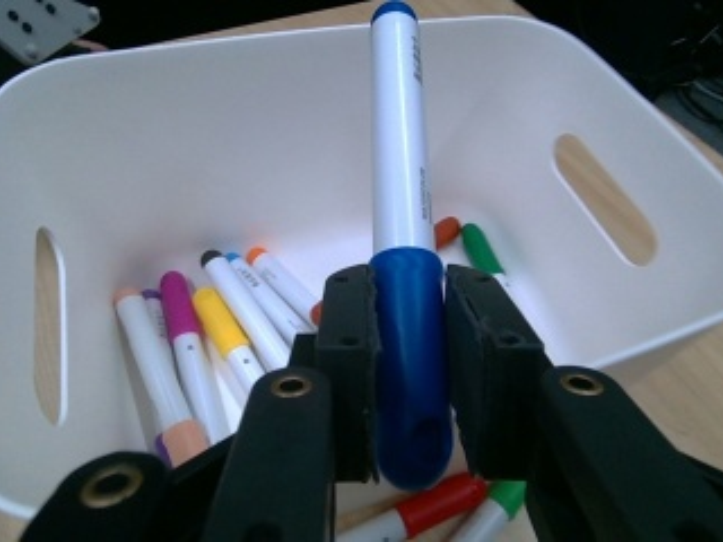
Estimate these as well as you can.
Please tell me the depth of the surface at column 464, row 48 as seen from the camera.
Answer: Depth: 0.250 m.
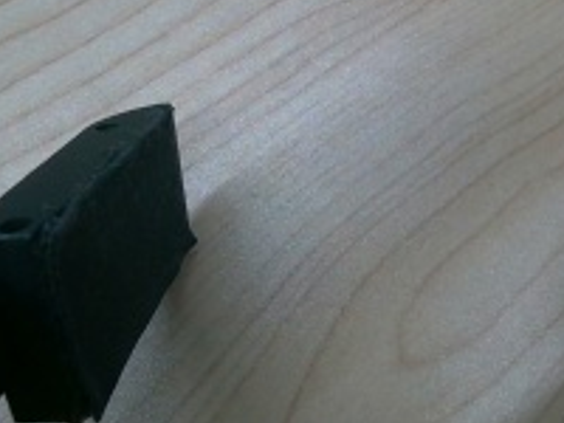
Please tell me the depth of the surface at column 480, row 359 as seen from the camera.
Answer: Depth: 0.095 m.
